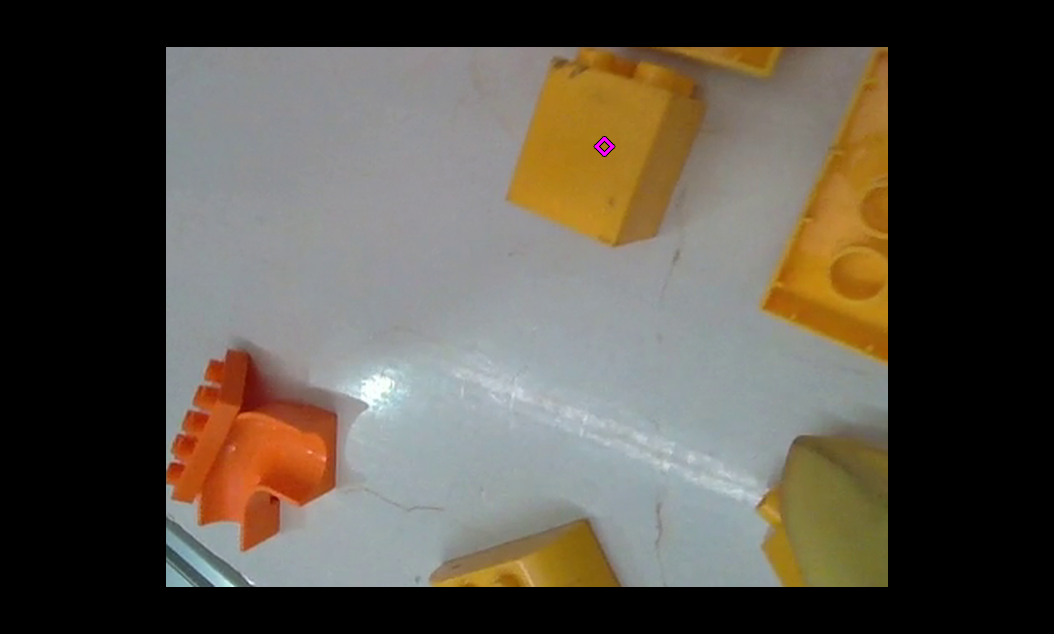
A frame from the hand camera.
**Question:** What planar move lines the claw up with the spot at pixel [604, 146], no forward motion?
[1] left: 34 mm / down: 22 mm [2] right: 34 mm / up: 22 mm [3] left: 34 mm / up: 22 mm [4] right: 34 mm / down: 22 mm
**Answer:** 2

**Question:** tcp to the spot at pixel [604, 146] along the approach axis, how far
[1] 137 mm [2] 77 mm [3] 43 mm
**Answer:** 2

